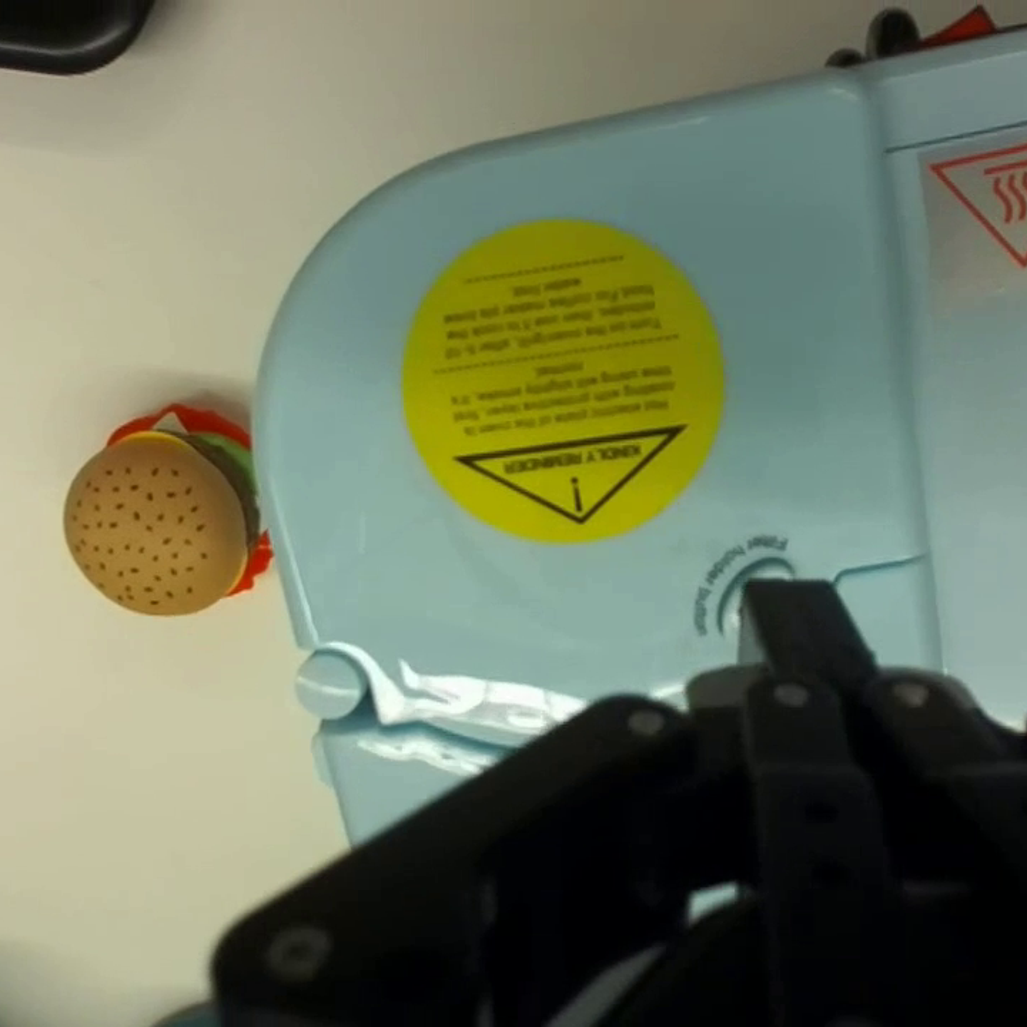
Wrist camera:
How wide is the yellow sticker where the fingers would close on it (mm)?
approx. 65 mm
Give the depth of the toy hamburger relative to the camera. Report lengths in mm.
approx. 372 mm
